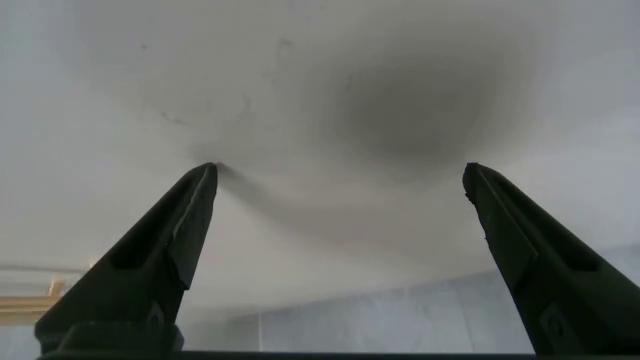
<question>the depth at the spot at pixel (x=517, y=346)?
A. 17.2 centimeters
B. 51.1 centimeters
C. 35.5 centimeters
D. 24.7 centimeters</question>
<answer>B.</answer>
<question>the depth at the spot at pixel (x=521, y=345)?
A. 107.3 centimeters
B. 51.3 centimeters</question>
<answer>B.</answer>
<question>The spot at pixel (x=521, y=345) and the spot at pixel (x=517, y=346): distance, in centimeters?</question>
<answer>0.8 centimeters</answer>
